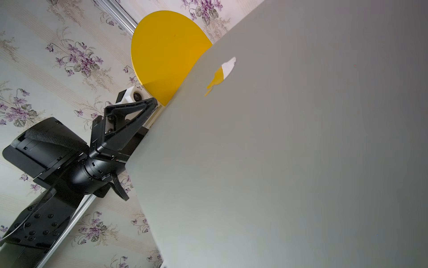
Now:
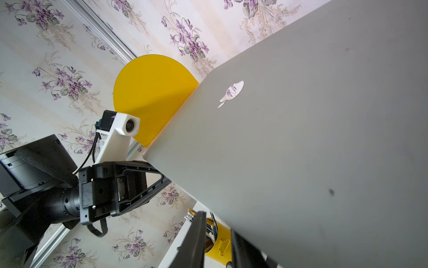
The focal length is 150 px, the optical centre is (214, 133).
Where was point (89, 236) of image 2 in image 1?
[109, 210]
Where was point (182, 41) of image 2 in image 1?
[194, 2]
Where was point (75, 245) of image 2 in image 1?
[96, 218]
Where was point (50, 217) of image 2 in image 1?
moved
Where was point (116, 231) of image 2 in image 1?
[134, 205]
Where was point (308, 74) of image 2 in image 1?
out of view
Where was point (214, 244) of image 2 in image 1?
hidden
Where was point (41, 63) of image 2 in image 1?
[54, 39]
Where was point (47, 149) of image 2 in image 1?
moved
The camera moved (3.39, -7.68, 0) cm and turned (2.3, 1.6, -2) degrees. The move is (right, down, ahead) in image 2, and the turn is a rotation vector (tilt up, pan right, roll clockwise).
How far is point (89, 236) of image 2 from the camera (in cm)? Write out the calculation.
Match in image 1: (109, 210)
Lens distortion: small, but non-square pixels can throw off triangulation
Estimated depth ≈ 57.4 cm
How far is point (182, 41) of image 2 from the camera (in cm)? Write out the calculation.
Match in image 1: (194, 2)
Lens distortion: small, but non-square pixels can throw off triangulation
Estimated depth ≈ 40.0 cm
